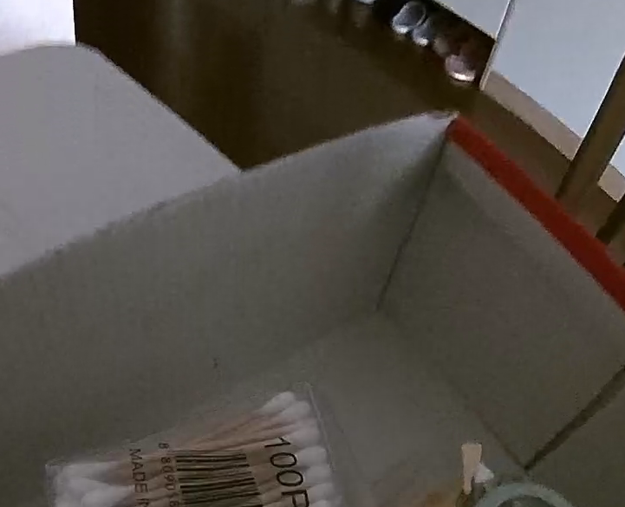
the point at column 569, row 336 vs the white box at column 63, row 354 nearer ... the white box at column 63, row 354
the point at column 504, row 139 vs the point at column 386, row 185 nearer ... the point at column 386, row 185
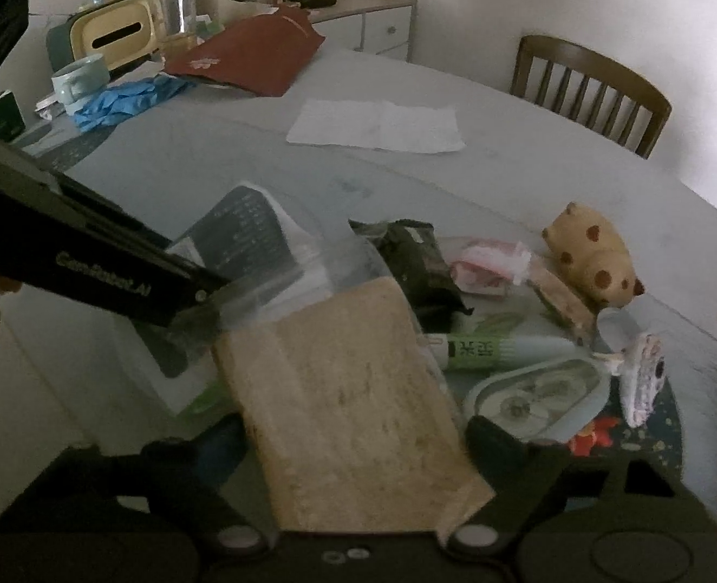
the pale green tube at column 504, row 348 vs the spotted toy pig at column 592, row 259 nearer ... the pale green tube
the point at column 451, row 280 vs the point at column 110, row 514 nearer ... the point at column 110, row 514
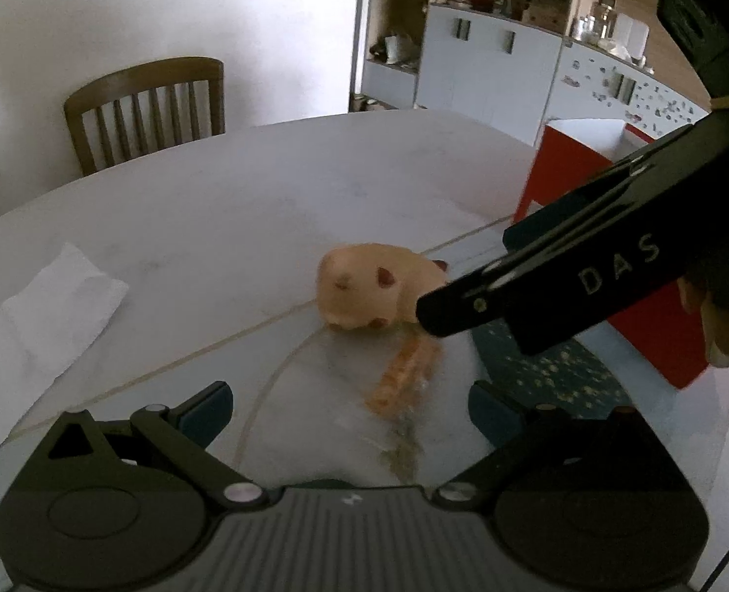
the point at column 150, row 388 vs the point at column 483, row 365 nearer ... the point at column 150, row 388
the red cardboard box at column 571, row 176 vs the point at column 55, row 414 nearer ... the point at column 55, row 414
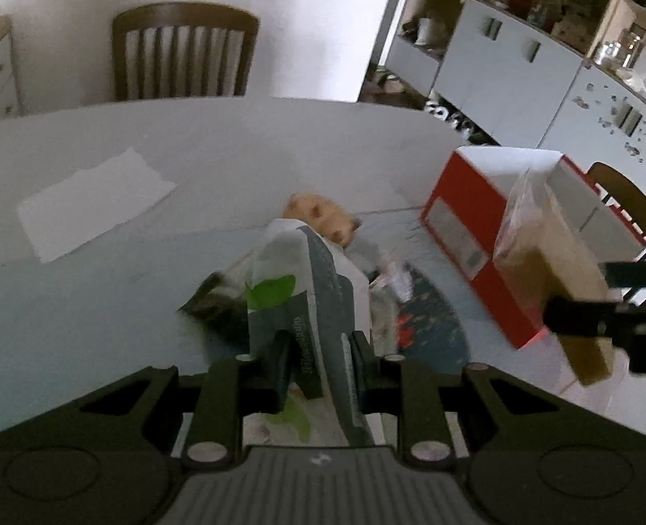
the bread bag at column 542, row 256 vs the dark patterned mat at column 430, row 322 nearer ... the bread bag
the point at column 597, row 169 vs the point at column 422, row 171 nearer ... the point at column 422, row 171
